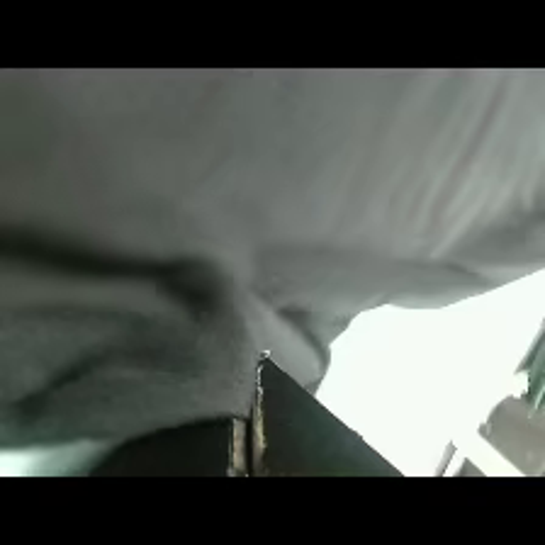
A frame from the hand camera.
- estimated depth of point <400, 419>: 0.467m.
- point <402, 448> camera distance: 0.506m.
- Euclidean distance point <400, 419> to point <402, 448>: 0.053m.
